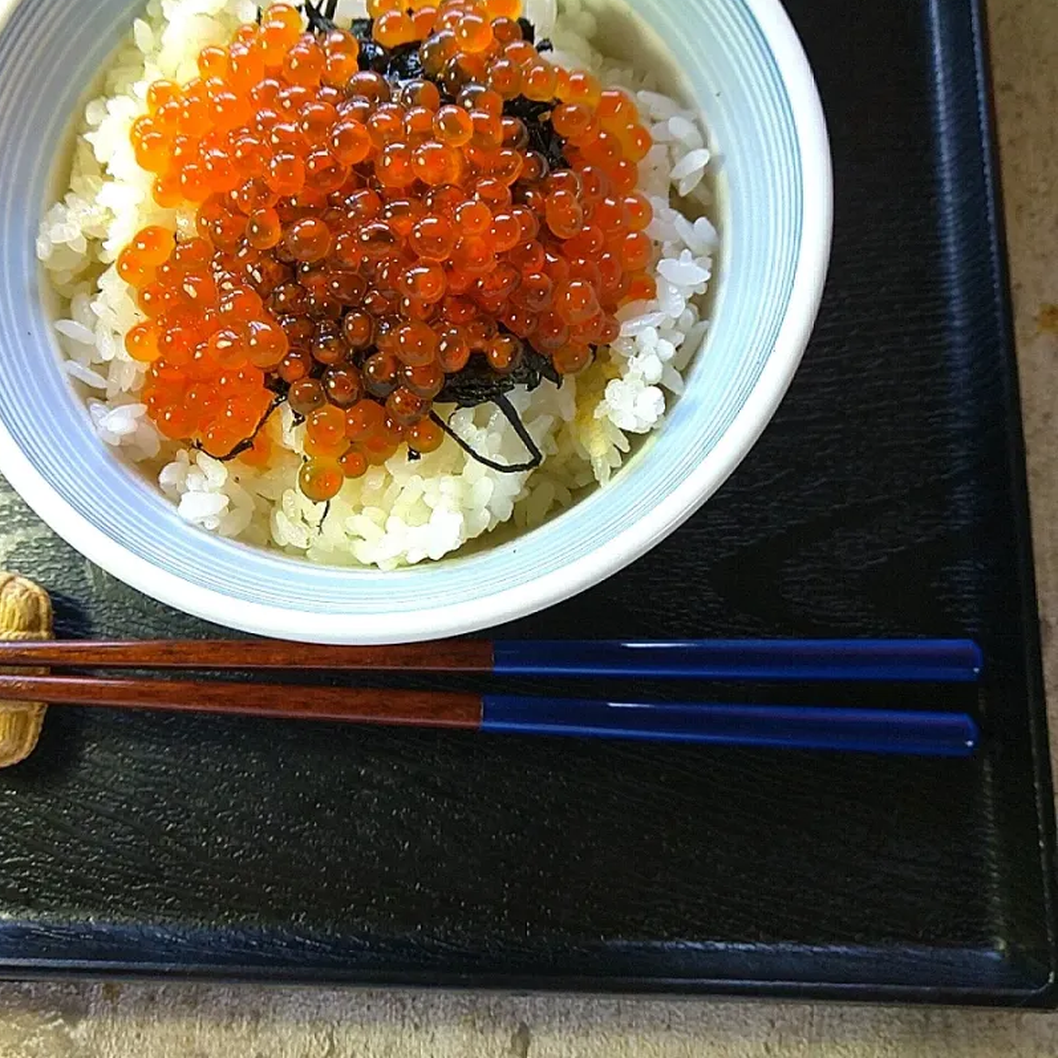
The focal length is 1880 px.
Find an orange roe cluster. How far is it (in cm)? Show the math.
Pixel: (376, 226)
Endpoints: (129, 349), (631, 102)
Span in the image = √((631 − 129)² + (349 − 102)²) = 559 px
Physical span ≈ 9.7 cm
Distance from the camera = focal length × physical span ÷ span in the image = 1880 × 9.7 ÷ 559 = 32.6 cm
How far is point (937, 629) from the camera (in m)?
0.355
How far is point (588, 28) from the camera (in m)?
0.360
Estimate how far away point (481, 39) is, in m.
0.331
